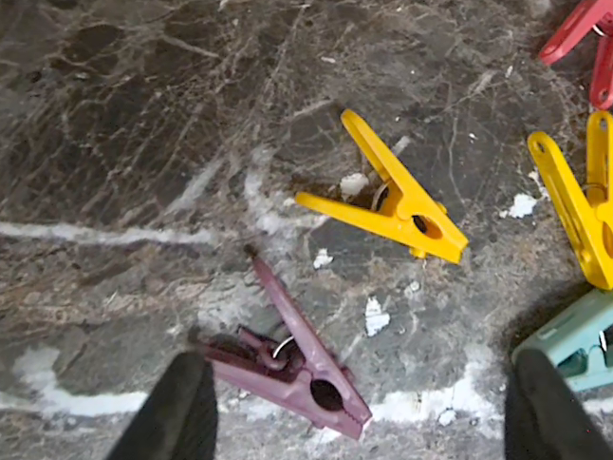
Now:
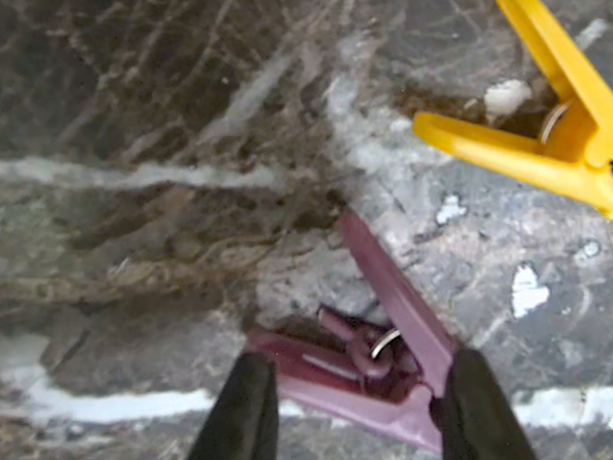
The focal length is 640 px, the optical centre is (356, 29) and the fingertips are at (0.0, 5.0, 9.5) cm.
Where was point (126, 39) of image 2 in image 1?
[126, 149]
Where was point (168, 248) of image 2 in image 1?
[142, 285]
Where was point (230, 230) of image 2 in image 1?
[182, 272]
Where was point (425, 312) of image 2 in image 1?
[308, 324]
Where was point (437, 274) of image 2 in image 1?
[314, 301]
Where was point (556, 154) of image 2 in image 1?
[380, 212]
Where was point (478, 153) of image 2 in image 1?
[331, 210]
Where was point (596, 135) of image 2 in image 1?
[402, 200]
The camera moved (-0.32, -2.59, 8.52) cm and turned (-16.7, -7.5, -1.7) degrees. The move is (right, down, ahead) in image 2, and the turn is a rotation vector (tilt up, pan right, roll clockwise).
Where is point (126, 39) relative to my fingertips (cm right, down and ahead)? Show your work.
Match in image 1: (126, 149)
Lens distortion: small
Corrected for the turn = (126, 149) rotated by (16.7, 7.5, 1.7) degrees = (219, -46)
Shift in x = 219 - 126 = 93 px
Pixels from centre = 219 - 356 = -137 px
Depth = (focal length * move right - pixels from centre * move ahead) / shift = (640 * (-0.32) - (-137) * 8.52) / 93 = (-204.8 - (-1167.24)) / 93 = 962.44 / 93 = 10.3 cm
Right of the camera = (x - centre x) * depth / focal length = (126 - 356) * 10.3 / 640 = -3.7 cm
Down from the camera = (y - centre y) * depth / focal length = (39 - 29) * 10.3 / 640 = 0.2 cm
From the fingertips = (right, down, depth) - fingertips = (-3.7, 0.2, 10.3) - (0.0, 5.0, 9.5) = (-3.7, -4.8, 0.8) cm
Between the fingers? no
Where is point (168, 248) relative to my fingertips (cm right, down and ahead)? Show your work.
Match in image 1: (142, 285)
Lens distortion: small
Corrected for the turn = (142, 285) rotated by (16.7, 7.5, 1.7) degrees = (239, 77)
Shift in y = 77 - 248 = -171 px
Pixels from centre = 77 - 29 = 48 px
Depth = (focal length * move down - pixels from centre * move ahead) / shift = (640 * (-2.59) - 48 * 8.52) / (-171) = (-1657.6 - 408.96) / (-171) = -2066.56 / (-171) = 12.1 cm
Right of the camera: about -3.6 cm
Down from the camera: about 3.9 cm
From the fingertips = (right, down, depth) - fingertips = (-3.6, 3.9, 12.1) - (0.0, 5.0, 9.5) = (-3.6, -1.1, 2.6) cm
Between the fingers? no
